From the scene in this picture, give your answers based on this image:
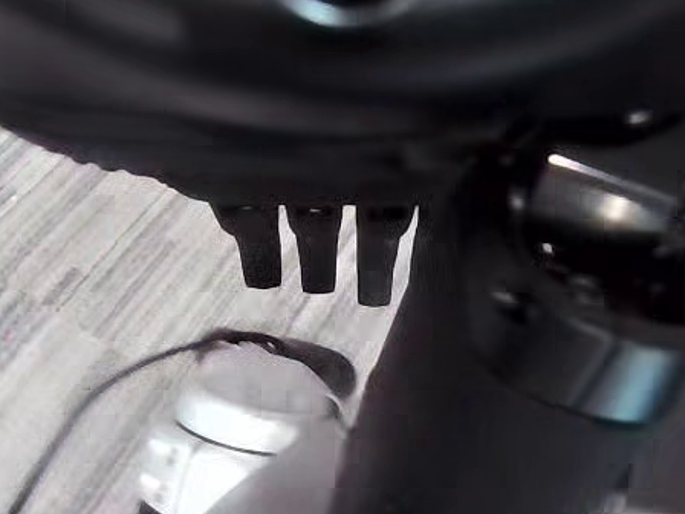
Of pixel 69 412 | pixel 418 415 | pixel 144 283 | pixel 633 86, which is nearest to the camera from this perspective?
pixel 633 86

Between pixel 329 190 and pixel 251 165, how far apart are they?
12 mm

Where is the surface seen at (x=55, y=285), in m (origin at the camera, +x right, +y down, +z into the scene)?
(-0.366, 0.037, 0.601)

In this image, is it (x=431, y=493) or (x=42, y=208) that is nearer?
(x=431, y=493)

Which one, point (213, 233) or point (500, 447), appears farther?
point (213, 233)

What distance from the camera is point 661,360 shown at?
45mm

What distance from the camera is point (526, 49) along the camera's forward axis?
4.5 cm

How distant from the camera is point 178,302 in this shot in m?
0.62

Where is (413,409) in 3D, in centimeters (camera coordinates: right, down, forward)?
(1.1, 2.4, 7.1)

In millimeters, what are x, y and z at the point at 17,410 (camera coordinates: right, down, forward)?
(-380, 181, 543)

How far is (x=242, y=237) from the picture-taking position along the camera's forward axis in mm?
140

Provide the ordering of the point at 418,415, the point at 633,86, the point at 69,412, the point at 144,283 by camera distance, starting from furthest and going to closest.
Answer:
the point at 144,283, the point at 69,412, the point at 418,415, the point at 633,86

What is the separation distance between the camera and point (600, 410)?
0.05 metres

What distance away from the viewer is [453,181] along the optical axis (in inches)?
2.44

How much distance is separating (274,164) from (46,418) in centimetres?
62.3

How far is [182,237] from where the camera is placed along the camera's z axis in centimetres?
65.1

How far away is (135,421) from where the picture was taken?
559 mm

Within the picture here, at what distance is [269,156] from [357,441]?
2.61 inches

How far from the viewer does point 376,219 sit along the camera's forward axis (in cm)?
11.2

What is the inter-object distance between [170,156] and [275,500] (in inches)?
5.17
